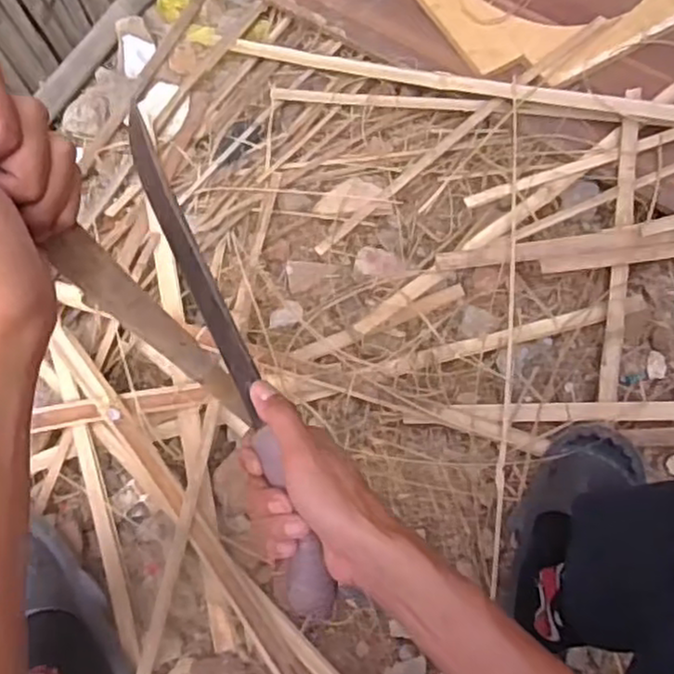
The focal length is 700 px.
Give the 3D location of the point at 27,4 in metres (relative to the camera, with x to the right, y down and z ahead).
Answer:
(-0.460, -0.494, 1.041)

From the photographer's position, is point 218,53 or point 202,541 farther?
point 218,53

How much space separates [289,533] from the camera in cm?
46.0

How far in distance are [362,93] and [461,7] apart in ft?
0.679

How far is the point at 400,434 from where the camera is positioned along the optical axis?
0.948 meters

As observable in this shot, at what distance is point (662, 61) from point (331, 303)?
619 mm

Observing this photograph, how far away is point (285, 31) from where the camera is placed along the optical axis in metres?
1.201

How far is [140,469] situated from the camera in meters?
0.917

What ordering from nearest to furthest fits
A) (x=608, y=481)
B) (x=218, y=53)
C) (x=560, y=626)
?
(x=560, y=626), (x=608, y=481), (x=218, y=53)

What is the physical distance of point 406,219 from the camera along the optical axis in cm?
107.2

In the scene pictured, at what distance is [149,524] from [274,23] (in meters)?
0.855

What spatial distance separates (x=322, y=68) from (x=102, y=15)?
14.99 inches

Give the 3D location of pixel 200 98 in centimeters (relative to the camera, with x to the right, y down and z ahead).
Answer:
(-22.2, -38.9, 114.5)

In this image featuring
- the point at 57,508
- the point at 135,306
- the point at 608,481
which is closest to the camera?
the point at 135,306

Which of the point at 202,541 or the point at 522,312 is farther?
the point at 522,312

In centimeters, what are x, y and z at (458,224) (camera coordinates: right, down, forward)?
(18.7, -17.4, 108.1)

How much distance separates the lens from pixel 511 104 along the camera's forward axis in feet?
3.393

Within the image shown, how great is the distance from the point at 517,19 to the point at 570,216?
0.335 metres

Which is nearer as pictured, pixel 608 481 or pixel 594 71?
pixel 608 481

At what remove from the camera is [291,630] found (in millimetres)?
833

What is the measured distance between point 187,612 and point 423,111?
31.40 inches

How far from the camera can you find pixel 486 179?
3.482 feet

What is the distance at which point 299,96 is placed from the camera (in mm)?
1105
